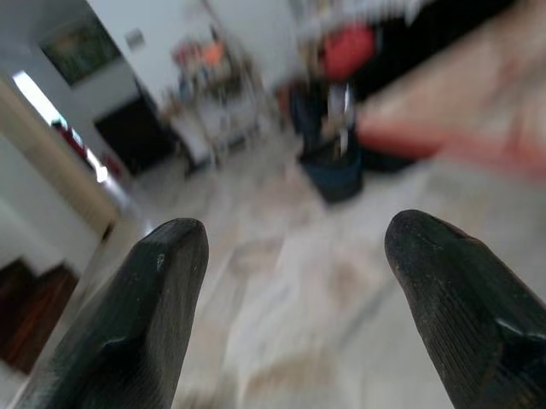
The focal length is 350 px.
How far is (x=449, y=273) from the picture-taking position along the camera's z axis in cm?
7.1

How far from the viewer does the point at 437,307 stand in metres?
0.07

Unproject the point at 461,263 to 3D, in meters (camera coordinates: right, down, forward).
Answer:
(0.037, 0.012, 0.069)

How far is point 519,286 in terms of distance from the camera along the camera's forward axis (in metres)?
0.06

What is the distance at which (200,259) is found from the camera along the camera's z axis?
0.10 m

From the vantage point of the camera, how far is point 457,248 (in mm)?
73

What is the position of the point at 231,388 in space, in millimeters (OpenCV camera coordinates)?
(-136, 574, 1081)

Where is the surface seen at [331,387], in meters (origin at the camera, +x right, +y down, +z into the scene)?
(0.154, 0.499, 0.949)

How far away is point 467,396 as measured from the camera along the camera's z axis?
0.07 meters

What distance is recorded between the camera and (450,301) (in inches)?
2.77

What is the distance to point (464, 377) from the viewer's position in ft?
0.22

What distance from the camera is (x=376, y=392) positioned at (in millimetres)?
891
